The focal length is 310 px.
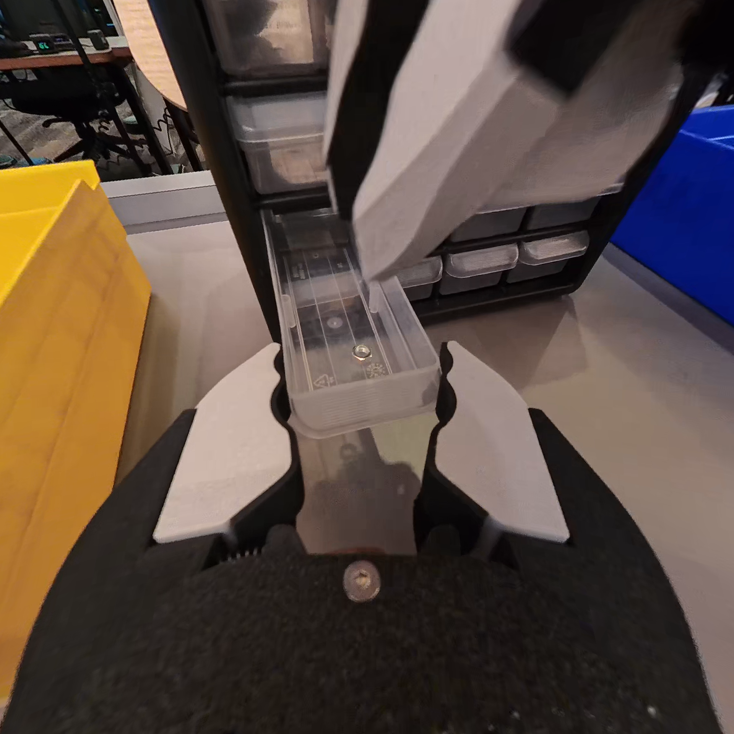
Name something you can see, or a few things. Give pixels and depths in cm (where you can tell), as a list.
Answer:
- yellow bin [59, 317]: 16.0 cm
- grey table [595, 397]: 21.4 cm
- clear plastic drawer [357, 381]
- blue bin [683, 198]: 26.0 cm
- black cabinet [220, 145]: 13.0 cm

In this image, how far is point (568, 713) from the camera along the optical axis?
0.122 feet

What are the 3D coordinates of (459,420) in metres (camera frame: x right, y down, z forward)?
(0.026, 0.015, 0.085)

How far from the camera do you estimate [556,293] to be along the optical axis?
26.6 centimetres

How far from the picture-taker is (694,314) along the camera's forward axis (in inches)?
10.37

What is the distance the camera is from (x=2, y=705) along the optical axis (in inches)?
4.96

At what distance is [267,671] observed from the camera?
0.132ft

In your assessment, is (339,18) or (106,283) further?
(106,283)

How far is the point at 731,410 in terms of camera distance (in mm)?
206

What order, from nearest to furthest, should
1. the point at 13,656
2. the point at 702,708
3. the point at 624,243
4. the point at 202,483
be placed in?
the point at 702,708 → the point at 202,483 → the point at 13,656 → the point at 624,243

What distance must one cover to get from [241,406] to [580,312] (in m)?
0.29

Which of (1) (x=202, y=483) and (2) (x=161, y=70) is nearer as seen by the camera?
(1) (x=202, y=483)

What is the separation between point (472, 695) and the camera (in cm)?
3.8

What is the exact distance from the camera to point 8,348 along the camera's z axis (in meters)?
0.13

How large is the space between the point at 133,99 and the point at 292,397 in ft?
8.63

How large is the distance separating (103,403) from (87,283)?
7.5 centimetres

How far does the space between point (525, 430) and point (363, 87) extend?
0.10 metres

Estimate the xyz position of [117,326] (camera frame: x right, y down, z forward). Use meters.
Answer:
(-0.175, -0.028, 0.216)
